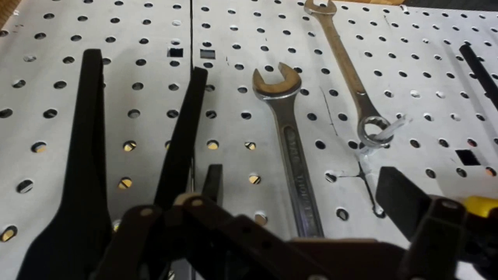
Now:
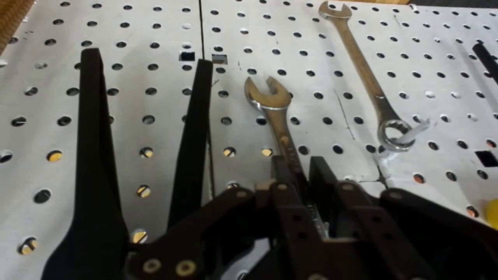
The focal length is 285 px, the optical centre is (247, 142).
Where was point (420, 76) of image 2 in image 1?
[406, 75]
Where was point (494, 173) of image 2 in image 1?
[473, 171]
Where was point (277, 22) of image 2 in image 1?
[267, 19]
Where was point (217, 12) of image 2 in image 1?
[207, 9]
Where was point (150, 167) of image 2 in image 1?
[133, 160]
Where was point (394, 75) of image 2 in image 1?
[381, 74]
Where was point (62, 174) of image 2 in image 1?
[46, 164]
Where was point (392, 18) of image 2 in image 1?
[382, 18]
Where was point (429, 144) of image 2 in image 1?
[411, 141]
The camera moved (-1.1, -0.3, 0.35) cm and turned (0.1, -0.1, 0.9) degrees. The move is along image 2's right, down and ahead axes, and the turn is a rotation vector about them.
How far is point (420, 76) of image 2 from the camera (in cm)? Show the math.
In image 1: (406, 75)
Lens distortion: small
Without the rotation = (406, 75) rotated by (-0.1, 0.1, -0.9) degrees = (406, 73)
Shift in x = 406 - 420 = -14 px
Pixels from centre = 406 - 247 = 159 px
Depth = (focal length · move right - pixels from centre · move ahead) / shift = (285 · (-1.1) - 159 · 0.35) / (-14) = (-313.5 - 55.65) / (-14) = -369.15 / (-14) = 26.4 cm
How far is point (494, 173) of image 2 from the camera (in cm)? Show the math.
In image 1: (473, 171)
Lens distortion: small
Without the rotation = (473, 171) rotated by (-0.1, 0.1, -0.9) degrees = (474, 168)
Shift in x = 474 - 494 = -20 px
Pixels from centre = 474 - 247 = 227 px
Depth = (focal length · move right - pixels from centre · move ahead) / shift = (285 · (-1.1) - 227 · 0.35) / (-20) = (-313.5 - 79.45) / (-20) = -392.95 / (-20) = 19.6 cm
